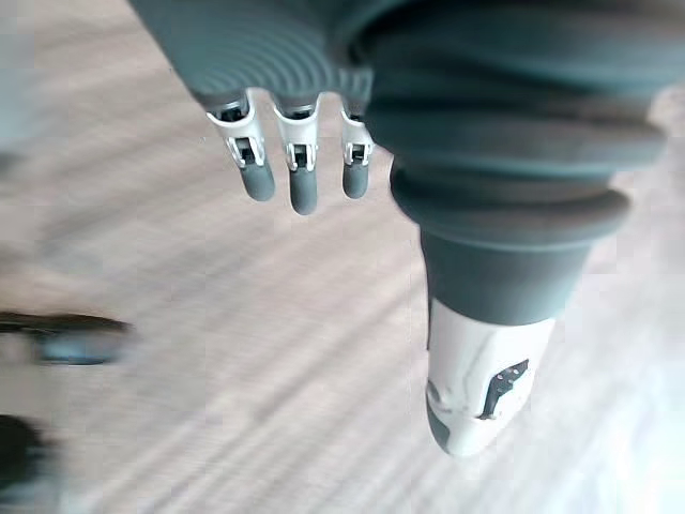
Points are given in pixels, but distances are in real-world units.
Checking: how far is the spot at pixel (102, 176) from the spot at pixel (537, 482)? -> Just about 1.547 m.
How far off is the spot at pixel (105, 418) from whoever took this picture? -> It's 0.501 m away.
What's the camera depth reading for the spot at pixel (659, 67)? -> It's about 0.094 m away.
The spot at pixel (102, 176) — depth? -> 0.506 m, roughly.
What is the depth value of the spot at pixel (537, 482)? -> 1.155 m.
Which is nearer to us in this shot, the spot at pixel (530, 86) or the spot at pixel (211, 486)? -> The spot at pixel (530, 86), I think.
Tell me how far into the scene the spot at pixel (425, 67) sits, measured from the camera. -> I'd say 0.107 m.
